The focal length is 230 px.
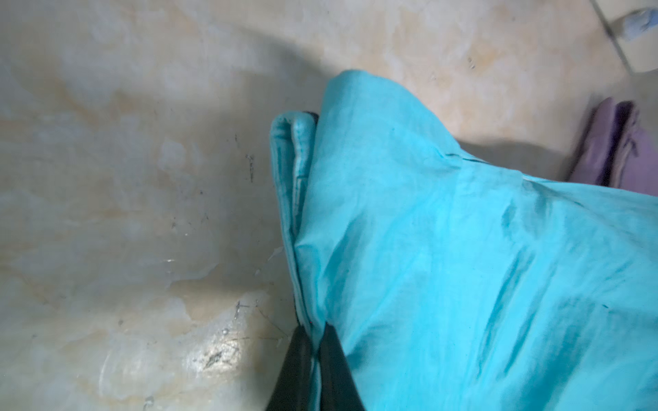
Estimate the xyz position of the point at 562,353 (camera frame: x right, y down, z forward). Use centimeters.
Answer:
(19.0, 10.8, 17.9)

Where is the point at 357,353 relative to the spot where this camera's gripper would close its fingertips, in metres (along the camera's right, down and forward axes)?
(0.017, 0.015, 0.013)

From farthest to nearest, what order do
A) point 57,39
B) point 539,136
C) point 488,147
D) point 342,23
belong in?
point 539,136, point 488,147, point 342,23, point 57,39

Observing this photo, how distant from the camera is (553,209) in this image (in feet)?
0.60

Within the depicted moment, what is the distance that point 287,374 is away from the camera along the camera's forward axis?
0.07m

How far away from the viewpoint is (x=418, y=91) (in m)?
0.20

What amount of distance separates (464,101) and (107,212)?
11.53 inches

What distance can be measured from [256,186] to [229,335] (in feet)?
0.29

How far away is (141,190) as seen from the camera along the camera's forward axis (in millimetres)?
130

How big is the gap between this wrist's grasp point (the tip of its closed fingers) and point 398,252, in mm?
54

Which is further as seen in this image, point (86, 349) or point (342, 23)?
point (342, 23)

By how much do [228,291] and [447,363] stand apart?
0.15 m

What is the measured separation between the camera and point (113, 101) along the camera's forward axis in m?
0.13

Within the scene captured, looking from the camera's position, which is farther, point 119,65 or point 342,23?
point 342,23

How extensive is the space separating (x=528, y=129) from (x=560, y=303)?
181 millimetres

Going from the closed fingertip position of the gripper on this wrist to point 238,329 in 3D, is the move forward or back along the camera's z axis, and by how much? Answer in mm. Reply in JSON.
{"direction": "forward", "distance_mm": 50}

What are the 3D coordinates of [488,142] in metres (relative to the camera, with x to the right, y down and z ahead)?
(0.173, -0.061, 0.236)

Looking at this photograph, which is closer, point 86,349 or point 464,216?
point 86,349

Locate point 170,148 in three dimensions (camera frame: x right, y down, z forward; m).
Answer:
(-0.088, -0.032, 0.135)

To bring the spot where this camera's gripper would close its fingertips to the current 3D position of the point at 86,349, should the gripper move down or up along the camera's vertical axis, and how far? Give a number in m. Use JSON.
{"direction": "down", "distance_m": 0.020}

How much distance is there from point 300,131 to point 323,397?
0.284ft

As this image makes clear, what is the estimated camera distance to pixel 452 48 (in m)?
0.22

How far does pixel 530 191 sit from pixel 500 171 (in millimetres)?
32

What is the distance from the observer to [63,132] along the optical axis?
119 mm

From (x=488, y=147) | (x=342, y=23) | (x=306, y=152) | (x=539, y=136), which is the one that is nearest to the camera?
(x=306, y=152)

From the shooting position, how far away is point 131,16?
13.0cm

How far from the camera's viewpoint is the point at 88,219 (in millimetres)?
121
